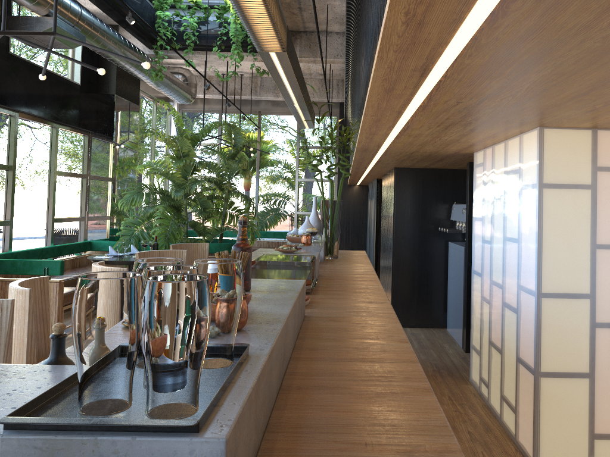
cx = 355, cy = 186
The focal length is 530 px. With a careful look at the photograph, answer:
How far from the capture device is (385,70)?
195 cm

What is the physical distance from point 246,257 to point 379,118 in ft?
4.71

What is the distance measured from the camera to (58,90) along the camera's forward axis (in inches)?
299

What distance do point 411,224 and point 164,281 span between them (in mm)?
6031

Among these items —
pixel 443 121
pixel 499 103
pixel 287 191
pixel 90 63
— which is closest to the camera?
pixel 499 103

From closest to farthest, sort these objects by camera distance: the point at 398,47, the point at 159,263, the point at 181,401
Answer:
the point at 181,401 < the point at 159,263 < the point at 398,47

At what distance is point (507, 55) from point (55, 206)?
7790 millimetres

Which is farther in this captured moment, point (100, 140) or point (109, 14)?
point (100, 140)

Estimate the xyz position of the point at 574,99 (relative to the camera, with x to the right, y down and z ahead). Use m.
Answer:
(0.98, -0.39, 2.36)

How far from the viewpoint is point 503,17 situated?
1378mm

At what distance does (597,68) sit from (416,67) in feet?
2.07

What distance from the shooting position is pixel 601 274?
3.15 meters

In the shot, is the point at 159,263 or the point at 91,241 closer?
the point at 159,263

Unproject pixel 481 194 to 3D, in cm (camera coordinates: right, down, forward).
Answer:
(106, 7, 445)

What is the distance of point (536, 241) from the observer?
3166mm

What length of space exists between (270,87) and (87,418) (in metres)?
11.9

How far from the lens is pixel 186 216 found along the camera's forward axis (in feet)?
30.6

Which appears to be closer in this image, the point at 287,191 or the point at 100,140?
the point at 100,140

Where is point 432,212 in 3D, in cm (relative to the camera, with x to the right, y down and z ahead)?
(98, 34, 673)

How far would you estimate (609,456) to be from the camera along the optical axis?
123 inches

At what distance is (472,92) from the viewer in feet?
7.47

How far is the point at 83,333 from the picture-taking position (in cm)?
78

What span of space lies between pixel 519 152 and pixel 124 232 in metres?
7.01
